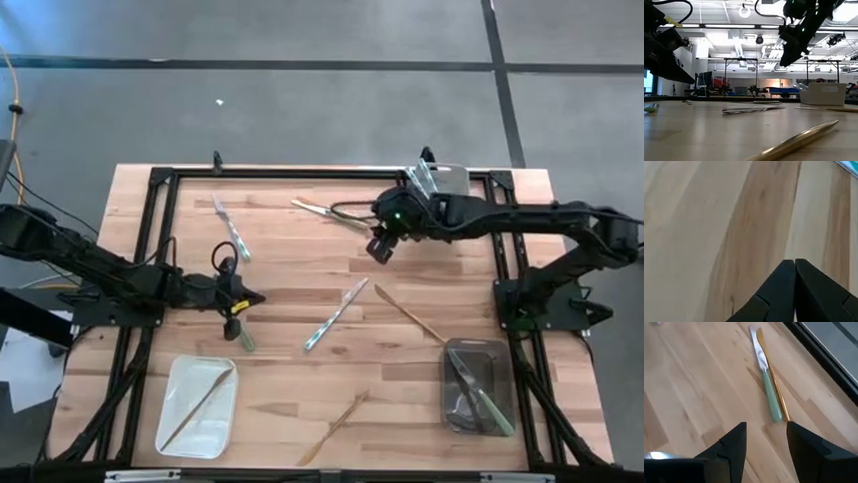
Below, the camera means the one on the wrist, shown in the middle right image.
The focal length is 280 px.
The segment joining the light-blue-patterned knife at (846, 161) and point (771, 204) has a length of eighty-three millimetres.
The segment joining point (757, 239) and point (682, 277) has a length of fifty-six millimetres.
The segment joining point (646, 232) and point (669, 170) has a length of sixty-seven millimetres.
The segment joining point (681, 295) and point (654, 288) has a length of eighteen millimetres.
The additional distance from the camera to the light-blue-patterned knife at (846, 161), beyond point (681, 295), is sixty-four millimetres.
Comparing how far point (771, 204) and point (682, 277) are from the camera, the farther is point (771, 204).
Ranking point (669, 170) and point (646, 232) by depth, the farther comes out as point (669, 170).
